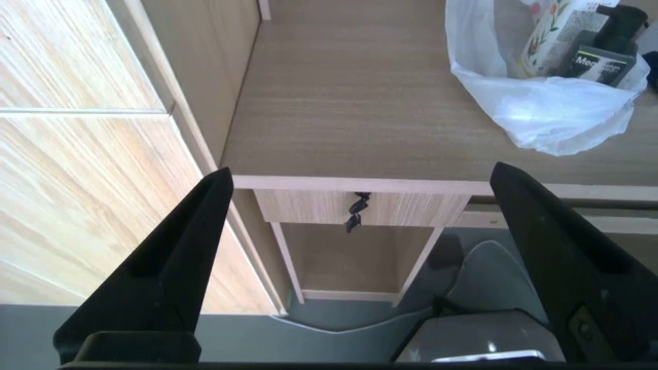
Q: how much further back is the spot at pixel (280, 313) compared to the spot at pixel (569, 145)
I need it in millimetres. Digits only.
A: 571
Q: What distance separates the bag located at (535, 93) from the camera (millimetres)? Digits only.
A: 370
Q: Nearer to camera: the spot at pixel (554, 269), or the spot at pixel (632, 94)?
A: spot at pixel (554, 269)
